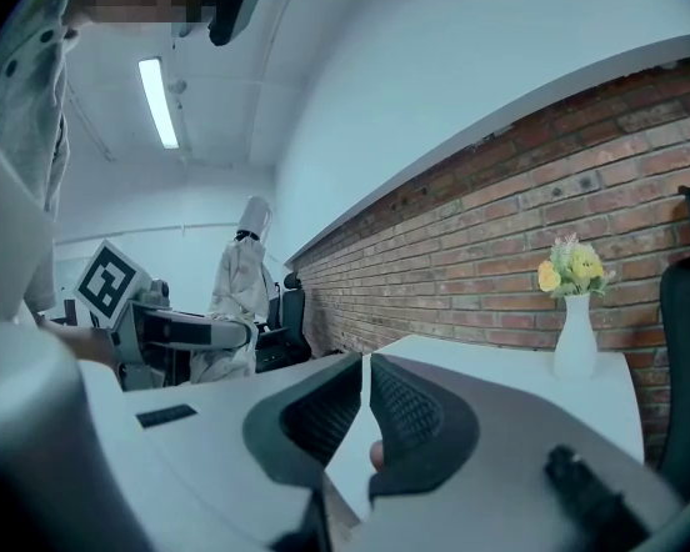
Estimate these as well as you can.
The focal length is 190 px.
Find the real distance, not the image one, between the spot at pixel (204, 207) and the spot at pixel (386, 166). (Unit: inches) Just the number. 119.8
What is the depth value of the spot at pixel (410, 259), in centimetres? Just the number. 82.4
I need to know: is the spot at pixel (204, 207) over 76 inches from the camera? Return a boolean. true
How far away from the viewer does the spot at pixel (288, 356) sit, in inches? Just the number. 64.7
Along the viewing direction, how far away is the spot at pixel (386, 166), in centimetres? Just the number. 67.7
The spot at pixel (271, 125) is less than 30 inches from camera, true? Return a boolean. false
